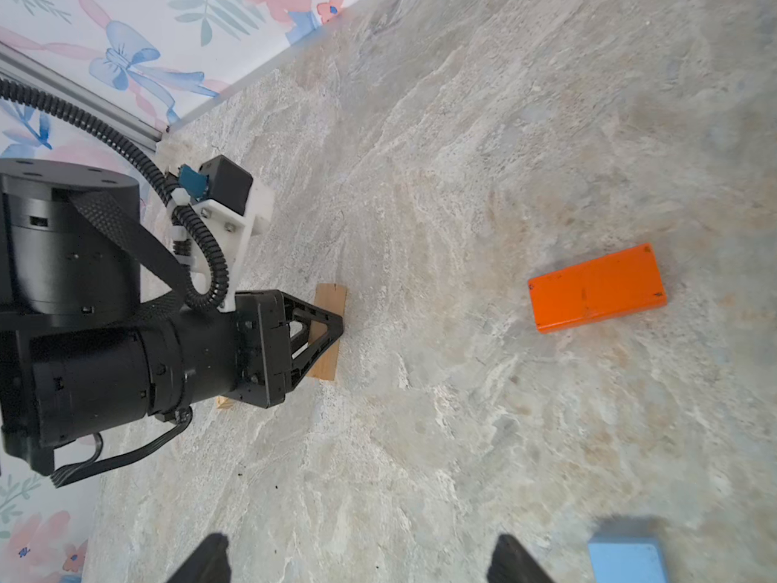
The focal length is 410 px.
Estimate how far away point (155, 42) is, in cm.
51.9
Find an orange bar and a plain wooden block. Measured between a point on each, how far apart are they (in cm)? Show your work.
Orange bar: at (612, 286), depth ≈ 21.1 cm
Plain wooden block: at (330, 293), depth ≈ 35.4 cm
Gap across the image ≈ 15.9 cm
Depth gap = 35.4 − 21.1 = 14.3 cm
Distance = √(gap across the image² + depth gap²) = √(15.9² + 14.3²) = 21.4 cm
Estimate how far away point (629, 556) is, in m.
0.187
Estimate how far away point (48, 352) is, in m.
0.186
